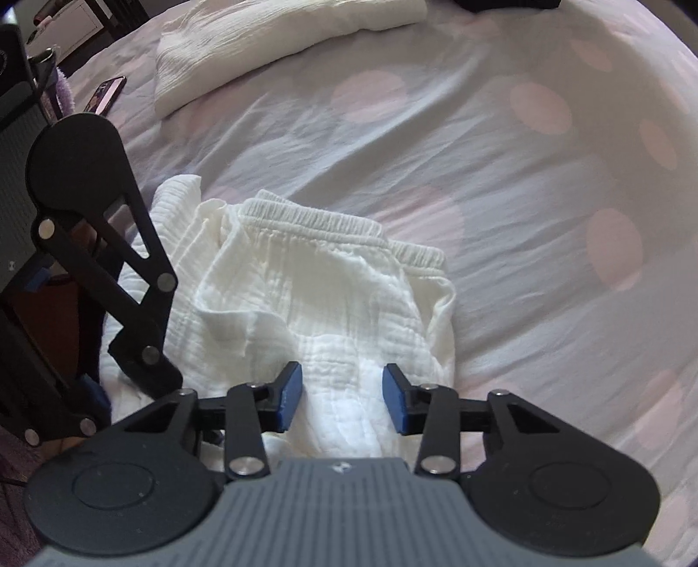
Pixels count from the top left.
The direct distance between the folded white cloth located at x=262, y=39 and the phone located at x=104, y=94 works out to twenty-eight centimetres.
The direct distance between the elastic waistband located at x=314, y=221 and the point at x=479, y=388 works out to fourteen centimetres.
The direct distance between the point at x=185, y=485 and the point at x=179, y=253 works out to thirteen centimetres.
The direct distance between the point at x=99, y=145 and the point at x=252, y=67 works out to twenty-four centimetres.
The direct distance between the point at x=121, y=90 and the point at x=522, y=140 works out to fifty centimetres.
